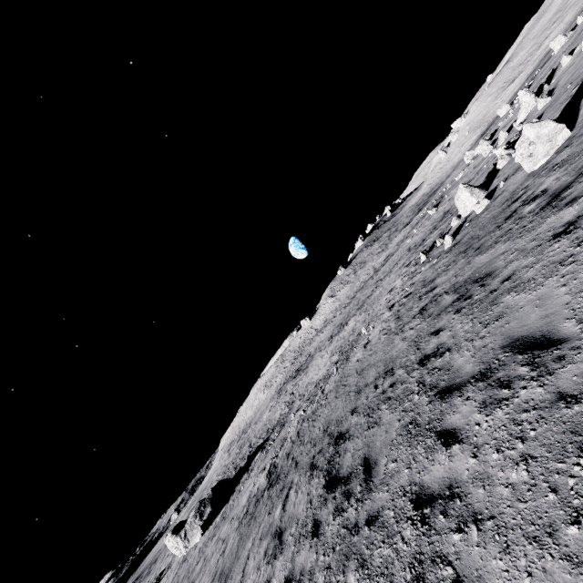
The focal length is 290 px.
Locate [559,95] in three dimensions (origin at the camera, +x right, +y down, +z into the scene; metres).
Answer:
(13.37, -9.78, 14.52)

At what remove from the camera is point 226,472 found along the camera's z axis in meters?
44.0

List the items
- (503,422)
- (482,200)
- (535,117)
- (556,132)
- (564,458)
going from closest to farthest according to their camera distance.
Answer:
(564,458)
(503,422)
(556,132)
(482,200)
(535,117)

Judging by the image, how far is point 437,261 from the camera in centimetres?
1480

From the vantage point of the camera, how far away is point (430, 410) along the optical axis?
5785 mm

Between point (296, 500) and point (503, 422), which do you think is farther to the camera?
point (296, 500)

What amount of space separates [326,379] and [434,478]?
17456 millimetres

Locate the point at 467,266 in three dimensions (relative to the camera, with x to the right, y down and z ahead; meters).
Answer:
(6.00, -0.85, 9.93)

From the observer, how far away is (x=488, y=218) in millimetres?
11680

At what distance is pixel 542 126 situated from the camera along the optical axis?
10.3 meters

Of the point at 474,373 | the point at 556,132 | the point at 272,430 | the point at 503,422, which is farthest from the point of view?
the point at 272,430

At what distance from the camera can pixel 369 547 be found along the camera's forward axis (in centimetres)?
461

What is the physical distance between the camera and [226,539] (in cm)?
1459

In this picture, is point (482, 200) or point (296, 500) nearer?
point (296, 500)

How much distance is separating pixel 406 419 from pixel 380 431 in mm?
1070

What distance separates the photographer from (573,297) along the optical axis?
436 centimetres

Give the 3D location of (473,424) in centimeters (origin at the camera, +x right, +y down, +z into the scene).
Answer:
(275, 202, 442)

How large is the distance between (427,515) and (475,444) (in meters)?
1.17

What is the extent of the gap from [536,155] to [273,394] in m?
65.5

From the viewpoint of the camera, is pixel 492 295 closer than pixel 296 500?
Yes

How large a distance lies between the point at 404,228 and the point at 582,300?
62.9m

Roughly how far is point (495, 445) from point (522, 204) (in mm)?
8503

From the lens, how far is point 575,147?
8328 mm
